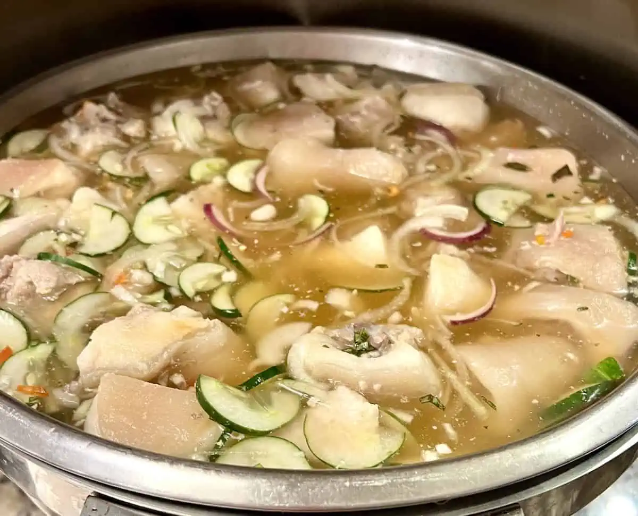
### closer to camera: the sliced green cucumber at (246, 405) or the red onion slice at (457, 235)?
Measured from the camera, the closer of the sliced green cucumber at (246, 405) and the red onion slice at (457, 235) is the sliced green cucumber.

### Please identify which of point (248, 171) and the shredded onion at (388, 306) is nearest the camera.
Between the shredded onion at (388, 306) and point (248, 171), the nearer to the camera turns out to be the shredded onion at (388, 306).

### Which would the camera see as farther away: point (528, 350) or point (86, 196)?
Between point (528, 350) and point (86, 196), the greater distance from the camera belongs to point (86, 196).

